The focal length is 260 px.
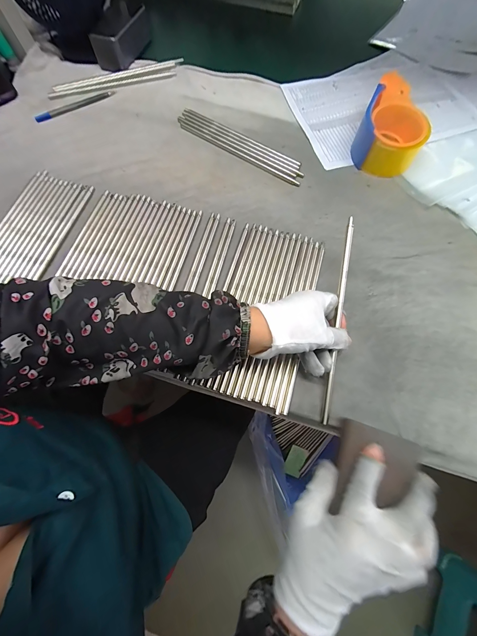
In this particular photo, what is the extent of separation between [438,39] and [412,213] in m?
0.50

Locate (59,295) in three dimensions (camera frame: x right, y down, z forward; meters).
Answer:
(-0.133, -0.017, 0.196)

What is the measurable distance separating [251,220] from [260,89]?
0.992 ft

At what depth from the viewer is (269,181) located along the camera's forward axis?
15.79 inches

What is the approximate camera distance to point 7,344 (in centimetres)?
18.2

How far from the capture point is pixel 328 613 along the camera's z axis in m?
0.21

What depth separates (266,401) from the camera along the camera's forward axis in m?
0.28

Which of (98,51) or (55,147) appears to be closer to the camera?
(55,147)

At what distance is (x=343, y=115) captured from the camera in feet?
1.51

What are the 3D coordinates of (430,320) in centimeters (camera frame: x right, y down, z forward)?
(23.4, 0.4, 32.1)

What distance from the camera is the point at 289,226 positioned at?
1.206ft

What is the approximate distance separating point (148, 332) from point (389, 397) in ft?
0.85

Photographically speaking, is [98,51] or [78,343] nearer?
[78,343]

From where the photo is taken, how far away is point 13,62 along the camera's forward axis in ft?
1.59

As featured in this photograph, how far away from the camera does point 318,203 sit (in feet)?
1.26

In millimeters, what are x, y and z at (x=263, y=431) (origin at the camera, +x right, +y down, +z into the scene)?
(79, 358, 833)

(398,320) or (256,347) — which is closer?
(256,347)

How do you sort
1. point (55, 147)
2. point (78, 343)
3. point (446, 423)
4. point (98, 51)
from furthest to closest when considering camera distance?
point (98, 51)
point (55, 147)
point (446, 423)
point (78, 343)

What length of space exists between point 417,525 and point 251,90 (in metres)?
0.66

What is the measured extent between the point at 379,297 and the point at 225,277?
0.642 ft

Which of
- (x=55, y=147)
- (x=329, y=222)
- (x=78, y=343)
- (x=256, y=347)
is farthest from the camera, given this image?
(x=55, y=147)

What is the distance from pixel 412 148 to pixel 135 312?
16.99 inches

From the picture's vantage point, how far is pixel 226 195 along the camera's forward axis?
39.2 cm
